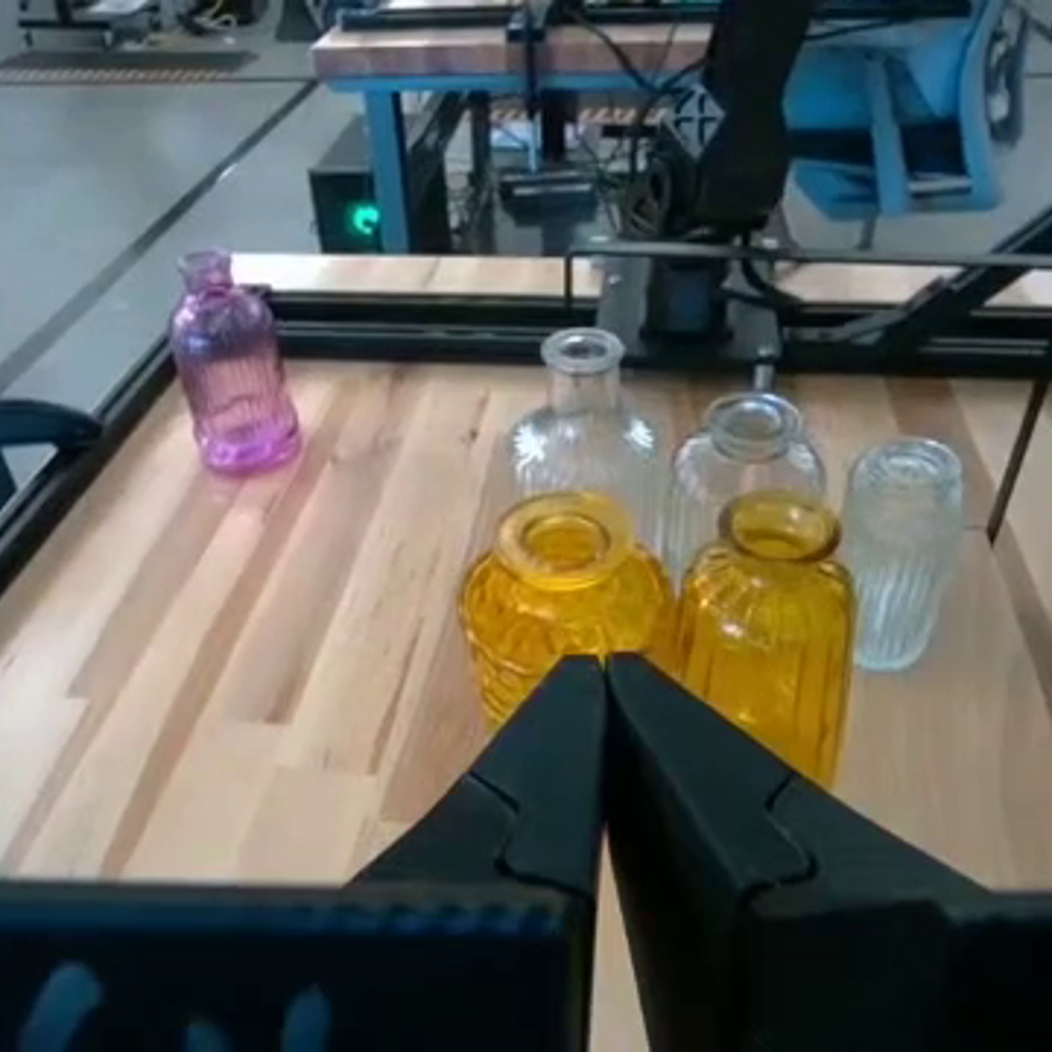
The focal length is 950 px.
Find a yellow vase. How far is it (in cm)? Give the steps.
Location: (565, 594)
Edges: (466, 635), (641, 548)
Apparent size = sqrt((641 - 466)^2 + (635 - 548)^2) = 195 px
True size ≈ 6.3 cm
Depth = focal length * true size / apparent size = 950 * 6.3 / 195 = 30.7 cm
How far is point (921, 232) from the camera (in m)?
2.327
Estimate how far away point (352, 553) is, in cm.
52.9
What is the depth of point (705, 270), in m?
0.632
